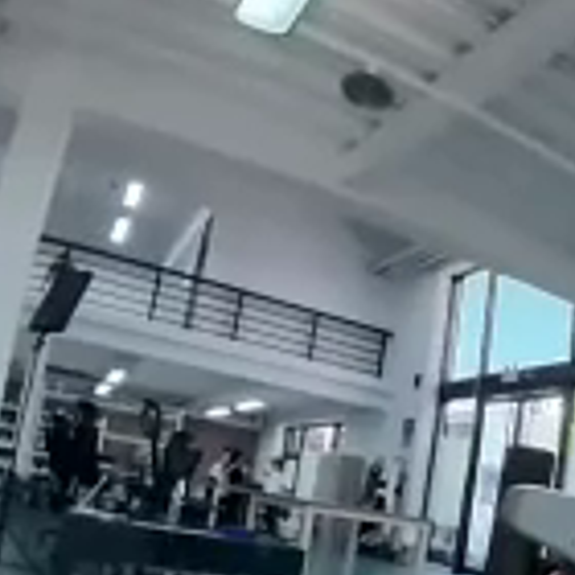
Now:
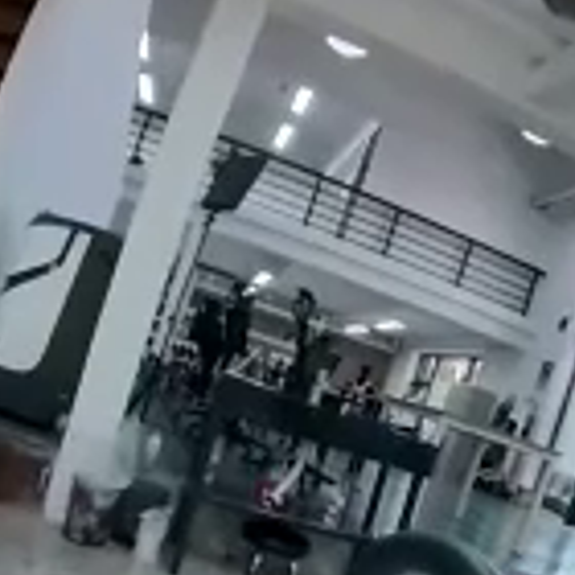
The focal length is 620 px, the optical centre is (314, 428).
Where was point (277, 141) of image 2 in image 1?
[113, 237]
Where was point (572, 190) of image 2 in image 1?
[407, 251]
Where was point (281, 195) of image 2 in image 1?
[122, 292]
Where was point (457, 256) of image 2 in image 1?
[305, 329]
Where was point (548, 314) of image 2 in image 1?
[402, 372]
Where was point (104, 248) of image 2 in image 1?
out of view
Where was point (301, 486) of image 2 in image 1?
out of view
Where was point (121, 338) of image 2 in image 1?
out of view
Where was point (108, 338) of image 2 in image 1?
out of view
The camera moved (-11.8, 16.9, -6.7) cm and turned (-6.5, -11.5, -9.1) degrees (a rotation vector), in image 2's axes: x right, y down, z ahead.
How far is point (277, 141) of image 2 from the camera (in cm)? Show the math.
Match in image 1: (113, 237)
Lens distortion: too large to triangulate
Estimated depth ≈ 559.1 cm
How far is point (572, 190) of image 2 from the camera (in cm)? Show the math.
Match in image 1: (407, 251)
Lens distortion: too large to triangulate
Estimated depth ≈ 520.6 cm
